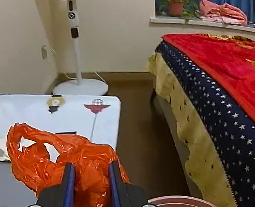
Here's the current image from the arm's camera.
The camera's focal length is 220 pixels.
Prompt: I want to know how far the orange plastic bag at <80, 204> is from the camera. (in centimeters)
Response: 10.7 centimeters

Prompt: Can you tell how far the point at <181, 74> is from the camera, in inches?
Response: 29.3 inches

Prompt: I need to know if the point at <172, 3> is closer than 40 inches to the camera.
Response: no

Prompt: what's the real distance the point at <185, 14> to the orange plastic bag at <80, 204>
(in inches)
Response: 75.4 inches

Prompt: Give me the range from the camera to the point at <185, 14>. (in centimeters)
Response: 175.4 centimeters

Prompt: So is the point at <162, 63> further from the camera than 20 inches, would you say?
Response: yes

